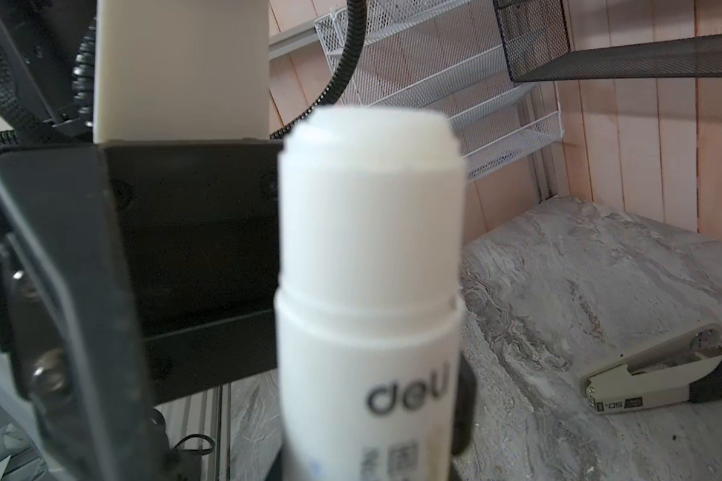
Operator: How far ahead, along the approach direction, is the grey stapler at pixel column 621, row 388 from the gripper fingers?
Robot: 215 mm.
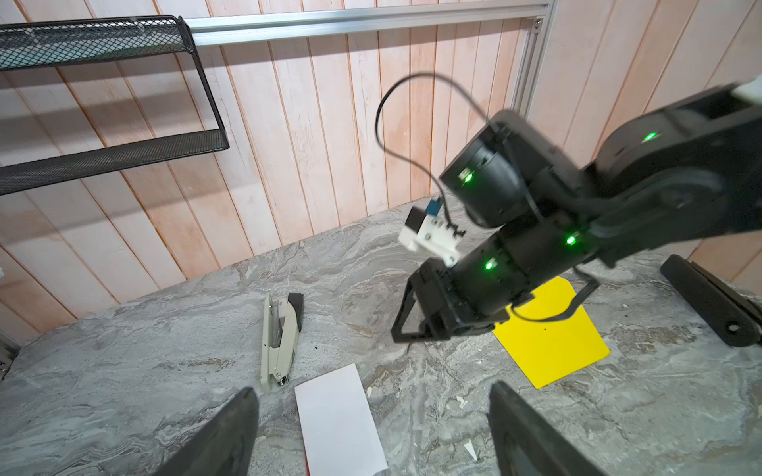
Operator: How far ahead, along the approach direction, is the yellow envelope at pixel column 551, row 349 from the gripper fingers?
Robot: 214 mm.
